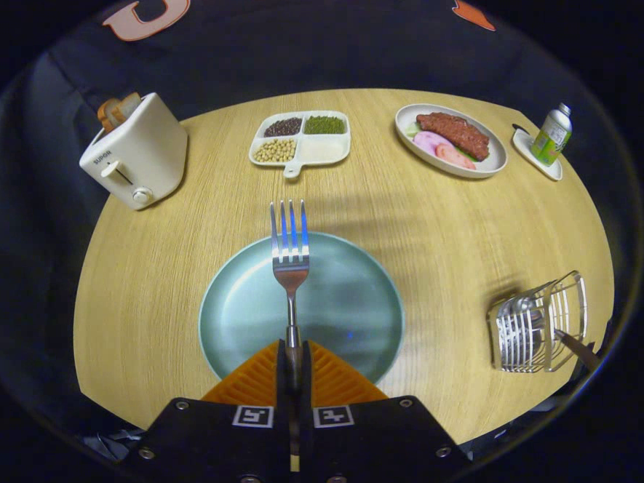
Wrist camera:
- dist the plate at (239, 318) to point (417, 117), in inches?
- approximately 17.7 inches
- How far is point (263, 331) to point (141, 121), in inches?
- approximately 15.0 inches
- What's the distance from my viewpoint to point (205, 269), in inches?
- approximately 11.0 inches
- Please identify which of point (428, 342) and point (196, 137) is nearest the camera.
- point (428, 342)
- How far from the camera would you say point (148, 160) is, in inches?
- approximately 10.5 inches
